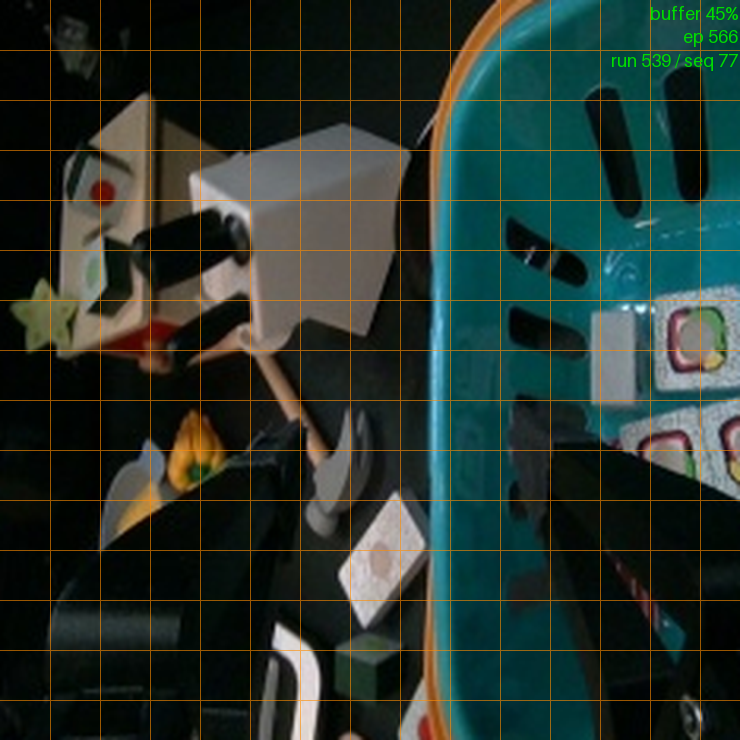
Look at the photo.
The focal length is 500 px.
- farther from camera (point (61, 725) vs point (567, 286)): point (567, 286)
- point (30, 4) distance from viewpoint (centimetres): 53.6
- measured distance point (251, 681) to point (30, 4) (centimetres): 64.5
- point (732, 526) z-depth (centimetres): 7.7
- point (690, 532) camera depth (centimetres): 7.7
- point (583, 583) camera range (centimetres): 11.1
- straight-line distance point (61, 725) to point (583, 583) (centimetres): 10.1
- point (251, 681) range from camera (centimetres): 10.3
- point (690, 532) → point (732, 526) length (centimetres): 0.7
